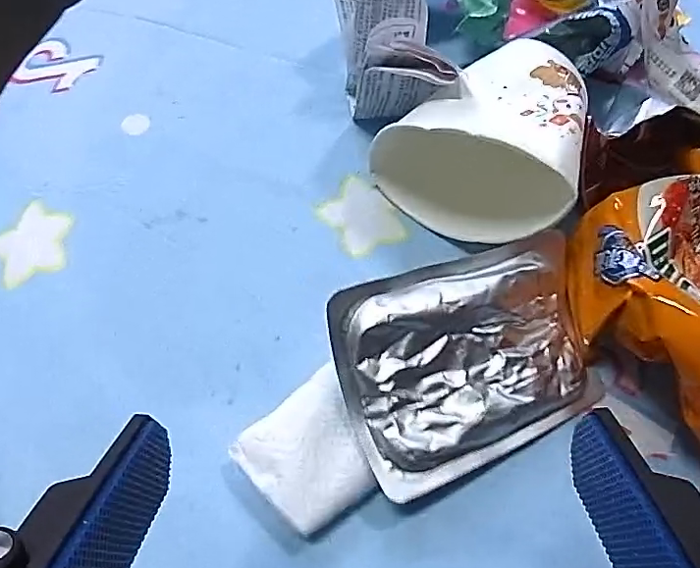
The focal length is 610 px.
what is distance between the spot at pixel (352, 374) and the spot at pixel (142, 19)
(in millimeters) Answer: 236mm
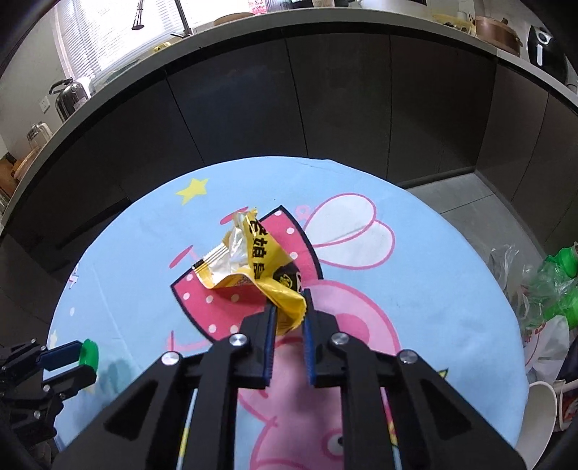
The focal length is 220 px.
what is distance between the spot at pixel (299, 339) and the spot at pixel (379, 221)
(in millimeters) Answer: 112mm
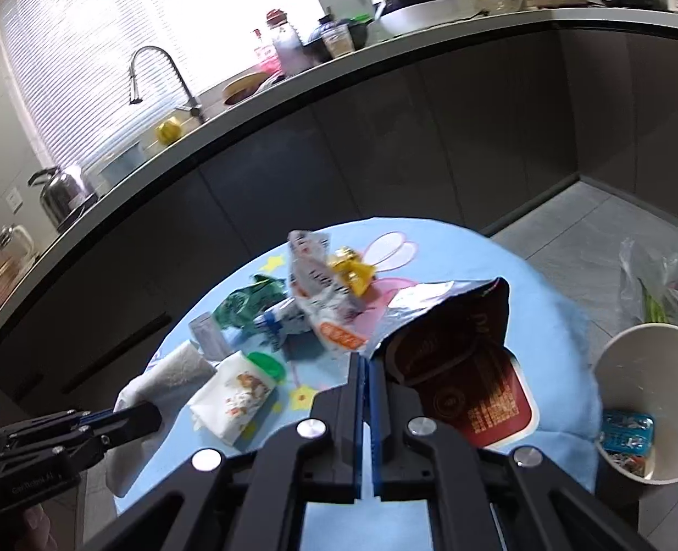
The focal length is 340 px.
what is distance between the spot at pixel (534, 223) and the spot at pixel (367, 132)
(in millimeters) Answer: 764mm
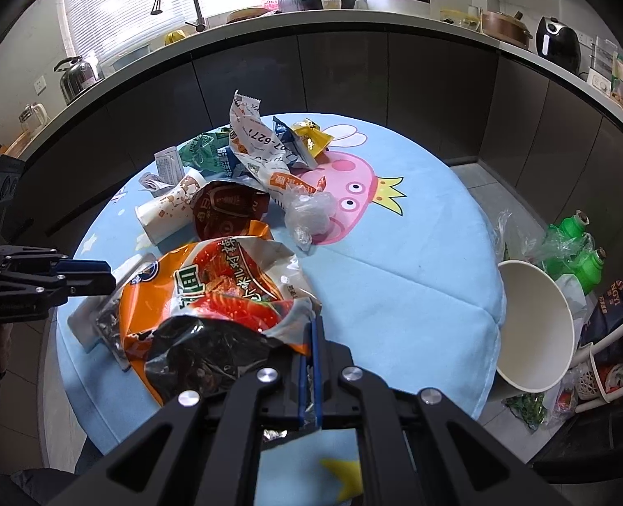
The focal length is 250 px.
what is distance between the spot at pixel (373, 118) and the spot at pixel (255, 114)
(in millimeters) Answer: 835mm
